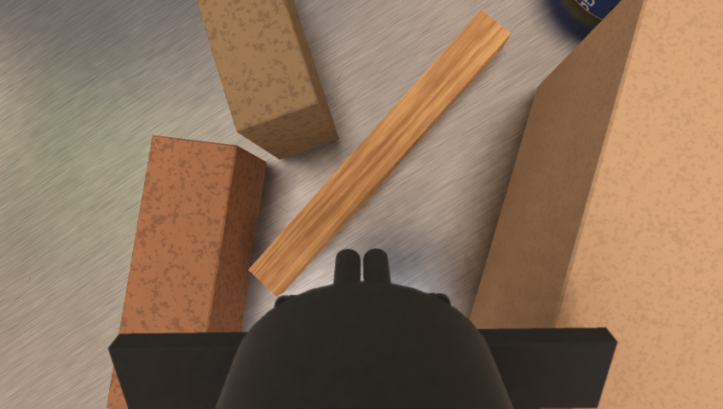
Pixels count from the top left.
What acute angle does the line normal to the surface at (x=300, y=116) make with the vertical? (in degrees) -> 90
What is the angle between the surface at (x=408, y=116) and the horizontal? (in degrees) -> 0
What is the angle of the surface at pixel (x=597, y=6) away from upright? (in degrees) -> 0
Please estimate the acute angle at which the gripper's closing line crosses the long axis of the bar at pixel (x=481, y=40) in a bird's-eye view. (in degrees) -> 47
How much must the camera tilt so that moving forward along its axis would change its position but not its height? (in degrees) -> 84
